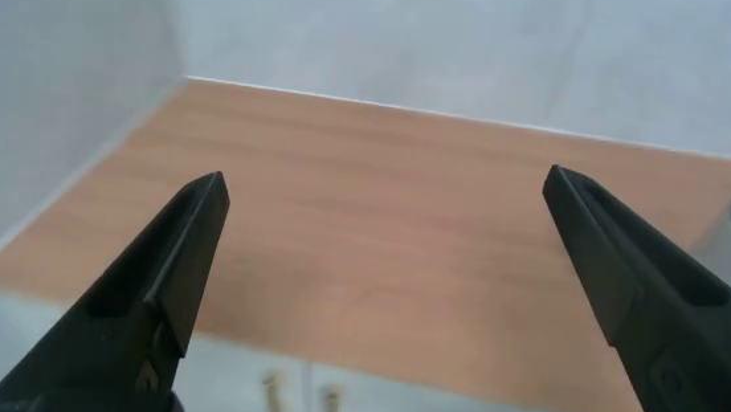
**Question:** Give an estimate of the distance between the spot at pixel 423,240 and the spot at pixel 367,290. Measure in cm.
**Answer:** 12.8 centimeters.

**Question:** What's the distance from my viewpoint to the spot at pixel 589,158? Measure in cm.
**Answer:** 85.8 centimeters.

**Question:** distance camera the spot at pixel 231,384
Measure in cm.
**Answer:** 58.5 centimeters.

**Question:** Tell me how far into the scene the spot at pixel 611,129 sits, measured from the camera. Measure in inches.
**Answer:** 35.7 inches.

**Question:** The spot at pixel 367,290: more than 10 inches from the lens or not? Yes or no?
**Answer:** Yes.

